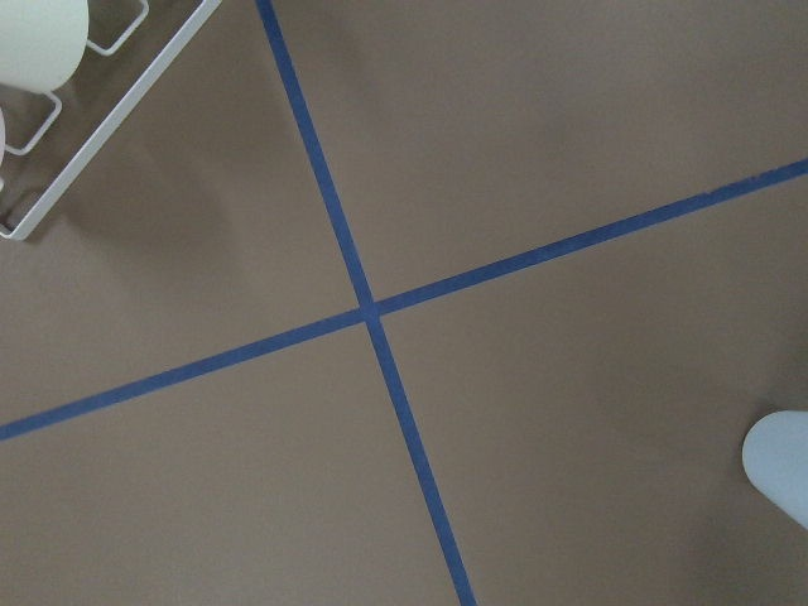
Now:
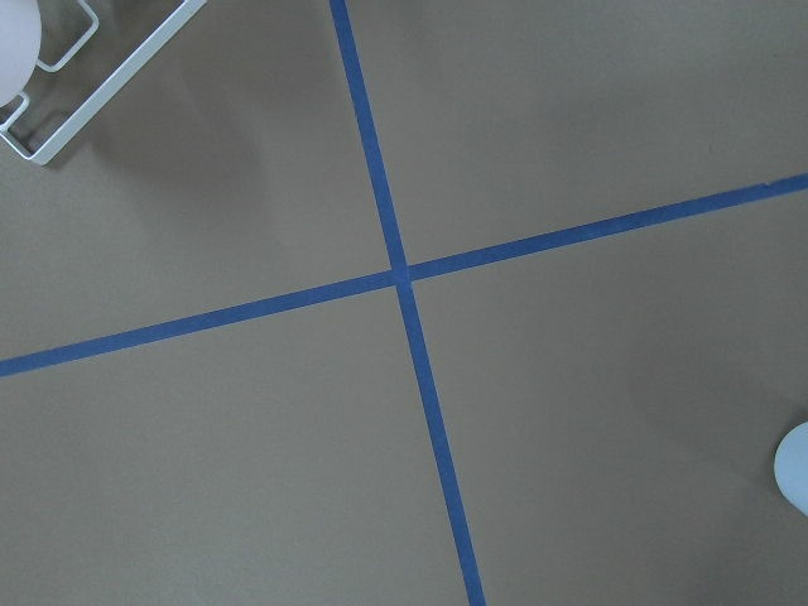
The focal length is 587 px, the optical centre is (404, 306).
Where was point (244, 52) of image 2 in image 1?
[202, 116]
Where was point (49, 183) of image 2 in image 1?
[30, 257]
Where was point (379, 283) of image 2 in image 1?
[349, 321]
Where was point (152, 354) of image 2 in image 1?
[141, 408]
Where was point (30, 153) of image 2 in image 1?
[10, 230]
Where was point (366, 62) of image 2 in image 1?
[317, 114]
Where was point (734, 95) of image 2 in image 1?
[667, 111]
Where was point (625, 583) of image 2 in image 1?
[611, 585]
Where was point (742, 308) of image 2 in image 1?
[696, 312]
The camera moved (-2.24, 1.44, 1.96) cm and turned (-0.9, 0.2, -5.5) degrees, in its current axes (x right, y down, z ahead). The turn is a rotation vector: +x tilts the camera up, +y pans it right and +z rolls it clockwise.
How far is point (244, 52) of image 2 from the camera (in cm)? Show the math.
In image 1: (202, 116)
Lens distortion: small
Without the rotation = (202, 116) rotated by (0.9, -0.2, 5.5) degrees = (218, 87)
Parallax in y = 87 − 52 = 35 px
Pixels from centre = 87 − 306 = -219 px
Depth = (focal length × move down − pixels from centre × move ahead) ÷ parallax = (587 × 1.44 − (-219) × 1.96) ÷ 35 = (845.28 − (-429.24)) ÷ 35 = 1274.52 ÷ 35 = 36.4 cm
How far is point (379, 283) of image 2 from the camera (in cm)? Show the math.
In image 1: (349, 321)
Lens distortion: small
Without the rotation = (349, 321) rotated by (0.9, -0.2, 5.5) degrees = (346, 306)
Parallax in x = 346 − 379 = -33 px
Pixels from centre = 346 − 404 = -58 px
Depth = (focal length × move right − pixels from centre × move ahead) ÷ parallax = (587 × (-2.24) − (-58) × 1.96) ÷ (-33) = (-1314.88 − (-113.68)) ÷ (-33) = -1201.2 ÷ (-33) = 36.4 cm
